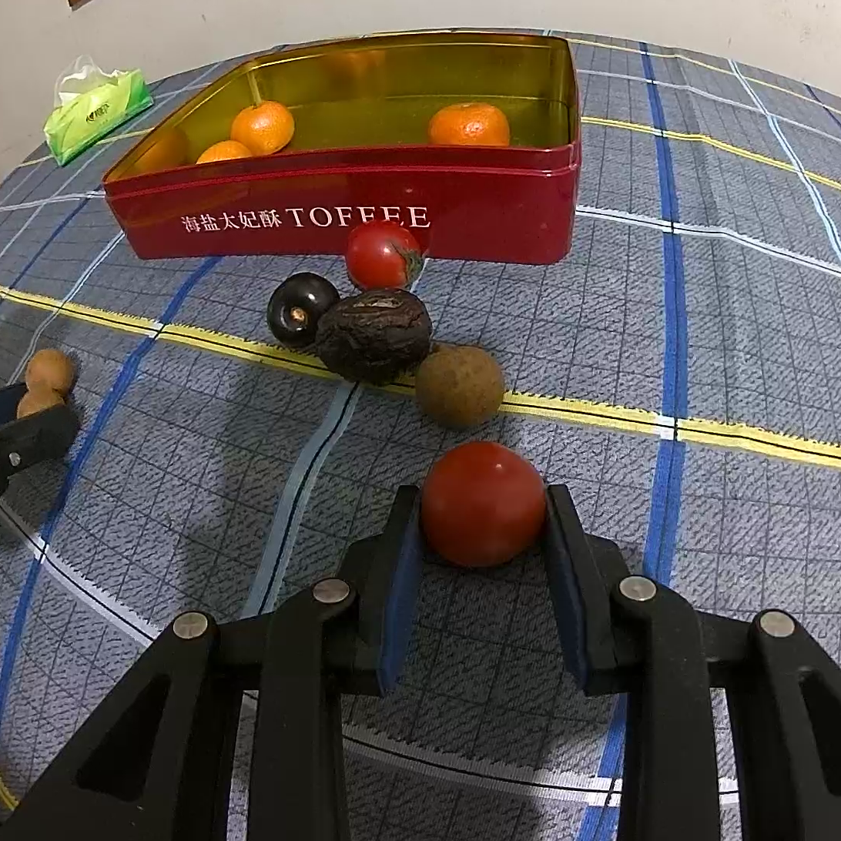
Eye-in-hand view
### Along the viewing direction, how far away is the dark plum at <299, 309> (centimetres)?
That's 15.3 cm.

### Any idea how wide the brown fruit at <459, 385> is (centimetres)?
It measures about 2.6 cm.

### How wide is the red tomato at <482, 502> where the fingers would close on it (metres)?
That'd be about 0.030 m.

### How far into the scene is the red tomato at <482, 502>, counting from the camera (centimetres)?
About 10.6 cm from the camera.

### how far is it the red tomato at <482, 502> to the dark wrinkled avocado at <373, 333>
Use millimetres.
About 59 mm apart.

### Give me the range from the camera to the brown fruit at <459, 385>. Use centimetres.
The brown fruit at <459, 385> sits about 13.2 cm away.

